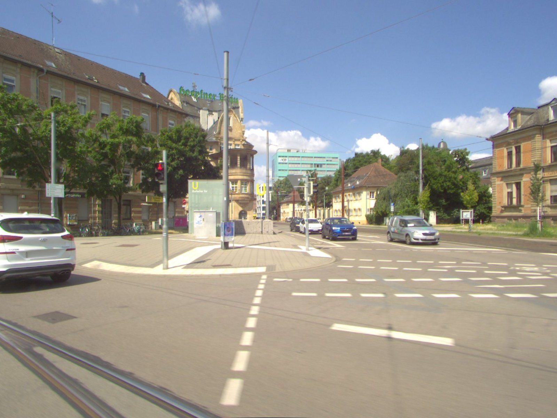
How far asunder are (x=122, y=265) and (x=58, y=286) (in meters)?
3.35

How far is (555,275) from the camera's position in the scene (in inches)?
353

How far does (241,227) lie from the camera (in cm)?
3086

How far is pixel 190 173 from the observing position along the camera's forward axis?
38.0 metres

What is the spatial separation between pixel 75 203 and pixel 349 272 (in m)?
34.8

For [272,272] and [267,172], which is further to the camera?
[267,172]

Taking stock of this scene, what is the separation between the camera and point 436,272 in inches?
384

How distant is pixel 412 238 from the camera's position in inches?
737

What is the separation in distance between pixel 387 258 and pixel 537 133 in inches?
1426

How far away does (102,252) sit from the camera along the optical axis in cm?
1411

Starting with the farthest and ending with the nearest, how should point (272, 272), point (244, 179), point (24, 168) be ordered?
point (244, 179)
point (24, 168)
point (272, 272)

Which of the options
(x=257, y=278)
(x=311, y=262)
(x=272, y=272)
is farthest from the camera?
(x=311, y=262)

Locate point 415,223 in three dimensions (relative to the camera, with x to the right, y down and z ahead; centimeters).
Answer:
(804, 80, 2040)

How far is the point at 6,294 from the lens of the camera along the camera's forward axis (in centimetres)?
684

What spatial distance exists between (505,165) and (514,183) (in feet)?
8.45

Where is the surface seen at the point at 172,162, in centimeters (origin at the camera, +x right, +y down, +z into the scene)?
(-1116, -469, 3548)

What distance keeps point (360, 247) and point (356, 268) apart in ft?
25.9

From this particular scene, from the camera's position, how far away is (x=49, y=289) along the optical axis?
24.0 feet

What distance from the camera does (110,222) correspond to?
39.0 m

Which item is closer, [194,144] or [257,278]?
[257,278]

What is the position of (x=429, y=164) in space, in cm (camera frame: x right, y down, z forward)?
(2347, -669, 5426)

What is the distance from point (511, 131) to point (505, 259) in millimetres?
36592

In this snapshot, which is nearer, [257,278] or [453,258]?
[257,278]
